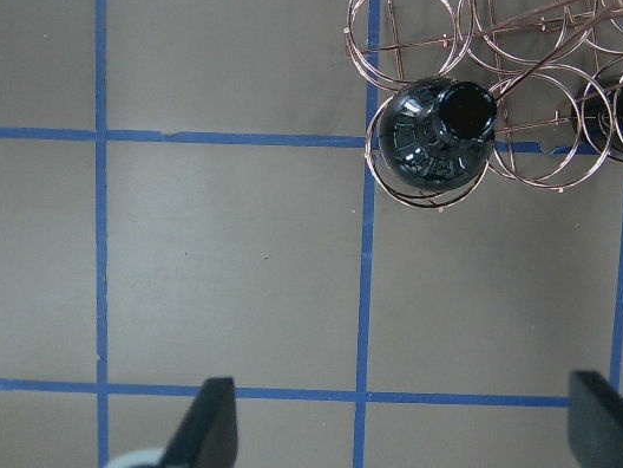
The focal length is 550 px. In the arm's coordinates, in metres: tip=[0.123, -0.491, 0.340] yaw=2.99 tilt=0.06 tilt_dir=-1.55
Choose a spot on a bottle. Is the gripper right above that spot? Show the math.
Bottle: at (438, 124)
Going straight down, the gripper lands at: (376, 234)
Error right in the picture ~ 0.023 m
Error up in the picture ~ 0.081 m
Picture right, in the arm's axes = (cos(yaw), sin(yaw)) = (cos(2.99), sin(2.99)) = (-0.989, 0.151)
Picture up, in the arm's axes = (-sin(yaw), cos(yaw)) = (-0.151, -0.989)
Move = error right * picture right + error up * picture up = 0.023 * (-0.989, 0.151) + 0.081 * (-0.151, -0.989) = (-0.035, -0.077) m
Goal = tip + move = (0.123, -0.491) + (-0.035, -0.077) = (0.088, -0.568) m
Length of the move = sqrt((-0.035)**2 + (-0.077)**2) = 0.085 m
Lined up (within 0.02 m)? 0.085 >= 0.02, so no
